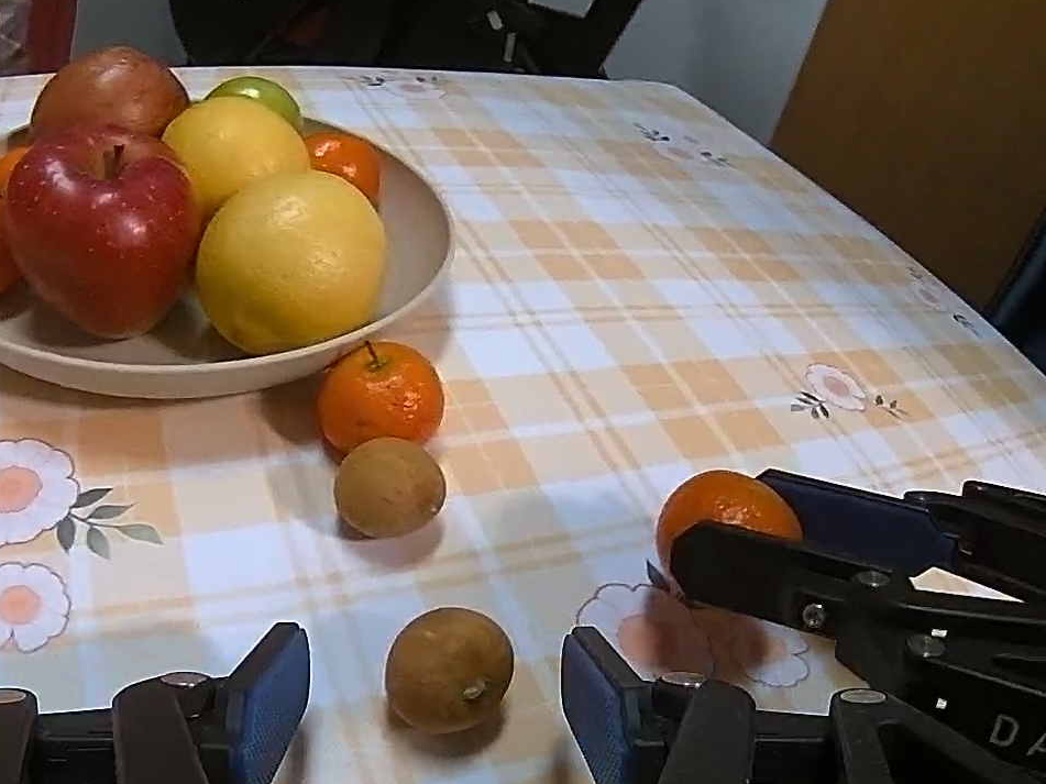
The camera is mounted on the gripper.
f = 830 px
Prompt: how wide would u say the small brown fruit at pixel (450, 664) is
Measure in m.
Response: Around 0.027 metres across.

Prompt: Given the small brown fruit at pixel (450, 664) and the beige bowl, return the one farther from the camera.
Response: Farther: the beige bowl

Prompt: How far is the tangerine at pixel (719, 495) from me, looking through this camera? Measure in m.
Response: About 0.184 metres.

